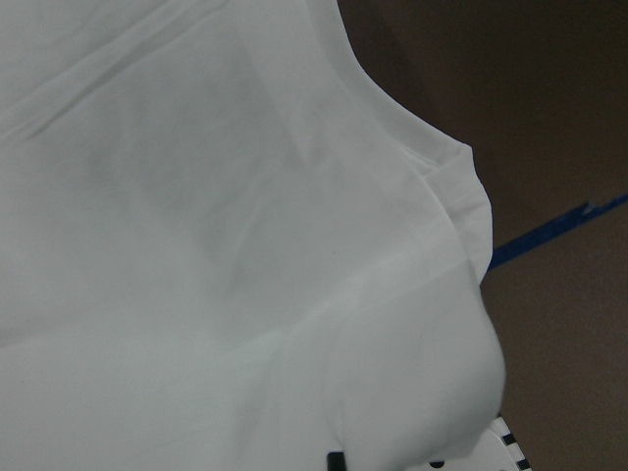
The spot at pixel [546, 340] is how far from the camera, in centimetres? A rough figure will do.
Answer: 28 centimetres
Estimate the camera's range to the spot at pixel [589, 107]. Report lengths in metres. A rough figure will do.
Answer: 0.25 metres
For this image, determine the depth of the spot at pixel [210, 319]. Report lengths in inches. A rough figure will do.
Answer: 12 inches
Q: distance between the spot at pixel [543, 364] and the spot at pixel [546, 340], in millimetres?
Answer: 16 millimetres
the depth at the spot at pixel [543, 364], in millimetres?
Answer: 279 millimetres
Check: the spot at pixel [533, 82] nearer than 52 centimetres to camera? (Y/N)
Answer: Y
